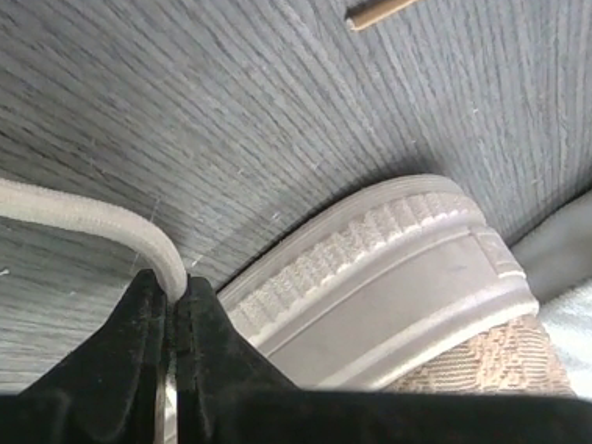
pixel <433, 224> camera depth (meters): 0.178
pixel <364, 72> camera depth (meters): 0.138
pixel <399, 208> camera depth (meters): 0.177
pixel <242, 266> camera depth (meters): 0.180
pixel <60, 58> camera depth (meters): 0.086
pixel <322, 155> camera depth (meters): 0.155
